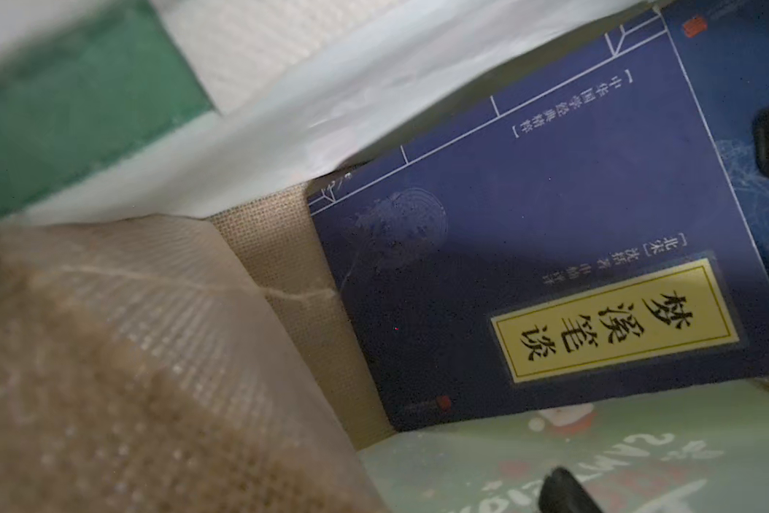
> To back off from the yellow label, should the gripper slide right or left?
left
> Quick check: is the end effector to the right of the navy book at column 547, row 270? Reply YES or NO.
NO
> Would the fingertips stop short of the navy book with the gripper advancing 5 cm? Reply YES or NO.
YES
